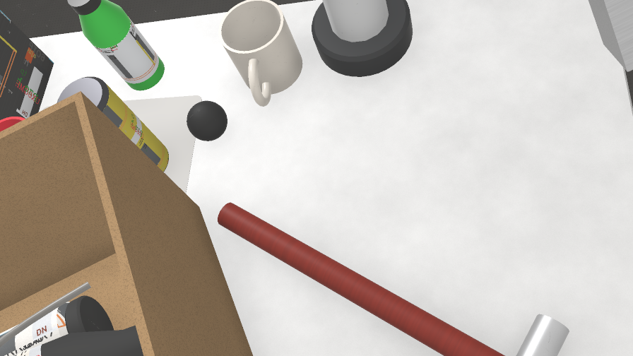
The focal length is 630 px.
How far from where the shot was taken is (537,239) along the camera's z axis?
560 mm

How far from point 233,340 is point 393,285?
150 millimetres

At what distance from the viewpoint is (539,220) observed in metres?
0.567

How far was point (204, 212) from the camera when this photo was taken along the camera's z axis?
2.137 ft

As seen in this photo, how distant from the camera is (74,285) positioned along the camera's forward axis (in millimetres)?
647

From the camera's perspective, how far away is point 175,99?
2.376 ft

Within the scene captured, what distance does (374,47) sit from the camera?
647 mm

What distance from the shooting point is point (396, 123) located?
0.644 metres

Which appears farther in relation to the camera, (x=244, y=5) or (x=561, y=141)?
(x=244, y=5)

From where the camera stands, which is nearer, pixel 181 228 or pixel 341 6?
pixel 181 228

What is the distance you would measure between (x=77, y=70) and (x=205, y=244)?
0.325m

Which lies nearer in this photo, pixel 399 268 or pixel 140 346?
pixel 140 346

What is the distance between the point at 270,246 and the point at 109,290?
0.176 metres

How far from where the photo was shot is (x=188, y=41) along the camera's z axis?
75.8 centimetres

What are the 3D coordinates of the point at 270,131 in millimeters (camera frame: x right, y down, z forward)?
(-49, -49, 675)

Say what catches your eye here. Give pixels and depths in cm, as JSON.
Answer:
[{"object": "bottle", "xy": [119, 42], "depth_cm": 67.0}, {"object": "ball", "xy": [207, 121], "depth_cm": 65.3}, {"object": "mug", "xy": [265, 60], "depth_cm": 64.4}]

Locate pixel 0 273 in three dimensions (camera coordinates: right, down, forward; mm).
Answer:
(-299, 91, 601)

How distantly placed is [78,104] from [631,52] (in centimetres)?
36.3
